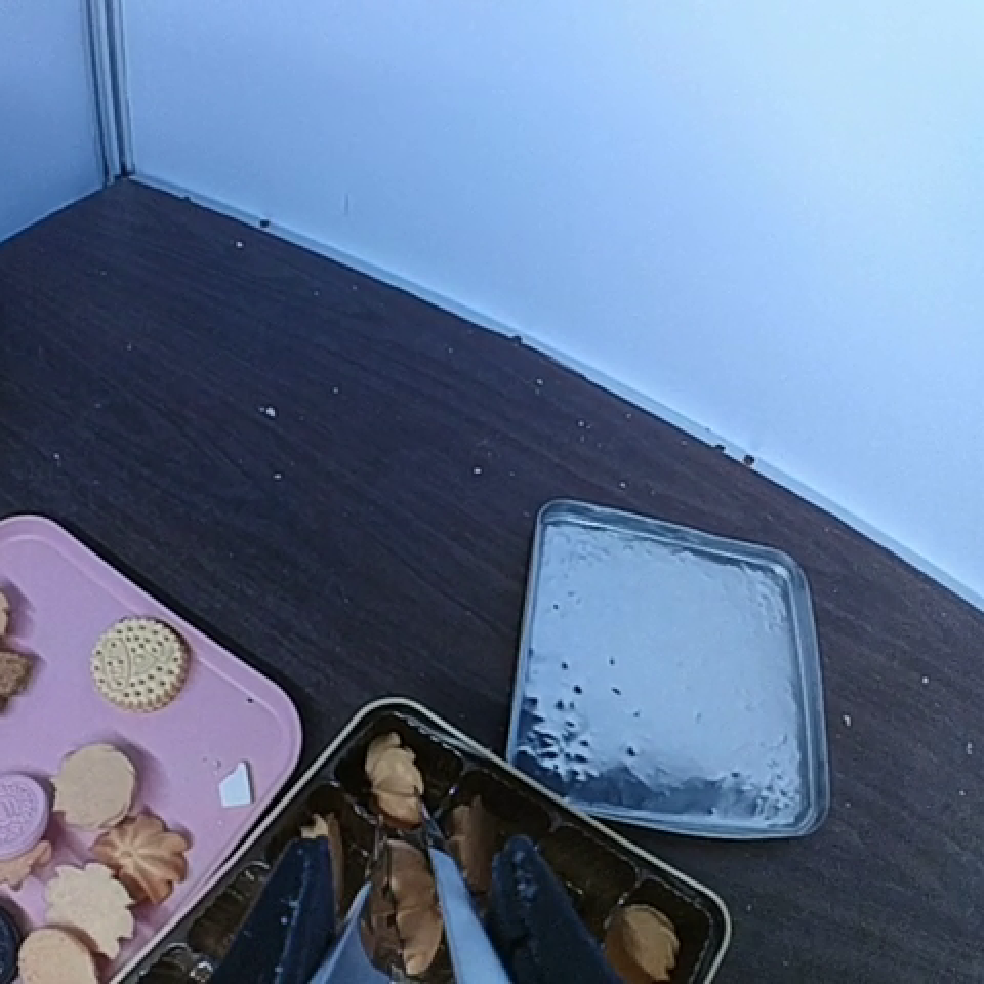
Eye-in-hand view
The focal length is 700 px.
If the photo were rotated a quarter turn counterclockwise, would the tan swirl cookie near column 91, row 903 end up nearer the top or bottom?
bottom
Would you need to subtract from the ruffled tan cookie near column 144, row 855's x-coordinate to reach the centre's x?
no
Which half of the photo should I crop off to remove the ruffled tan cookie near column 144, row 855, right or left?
left
